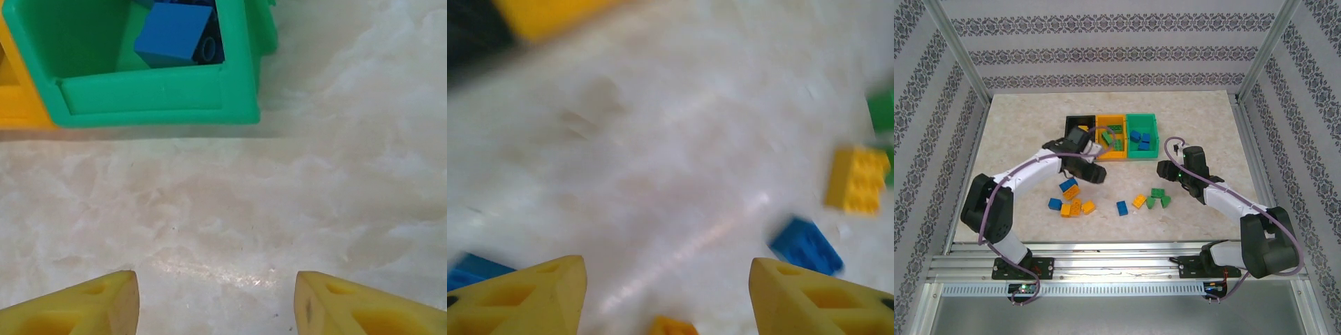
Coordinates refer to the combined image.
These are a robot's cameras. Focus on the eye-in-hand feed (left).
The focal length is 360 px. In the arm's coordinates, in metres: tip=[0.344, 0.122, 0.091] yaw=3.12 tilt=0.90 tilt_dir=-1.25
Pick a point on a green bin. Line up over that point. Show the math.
Green bin: at (146, 99)
Going straight down, the gripper lands at: (285, 291)
Offset right in the picture ≈ -0.052 m
Offset up in the picture ≈ 0.089 m
Picture right, in the arm's axes = (cos(yaw), sin(yaw)) = (cos(3.12), sin(3.12)) = (-1.000, 0.022)
Picture up, in the arm's axes = (-sin(yaw), cos(yaw)) = (-0.022, -1.000)
Move = offset right × picture right + offset up × picture up = -0.052 × (-1.000, 0.022) + 0.089 × (-0.022, -1.000) = (0.050, -0.090) m
Goal = tip + move = (0.344, 0.122) + (0.050, -0.090) = (0.394, 0.032) m
Length of the move = √(0.050² + (-0.090)²) = 0.103 m
Lined up before the move (within 0.02 m)? 0.103 ≥ 0.02, so no
